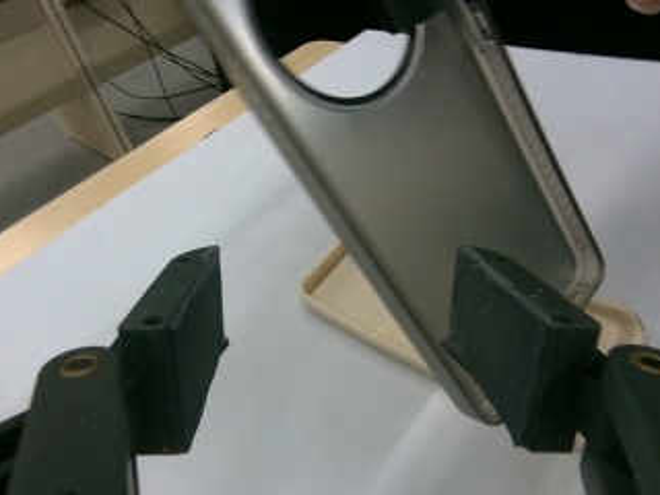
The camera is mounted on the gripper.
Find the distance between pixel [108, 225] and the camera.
0.357m.
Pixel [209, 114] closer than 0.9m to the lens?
Yes.
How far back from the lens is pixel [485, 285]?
0.088m.
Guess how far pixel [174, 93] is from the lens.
2.040m.
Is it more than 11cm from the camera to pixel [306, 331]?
Yes.
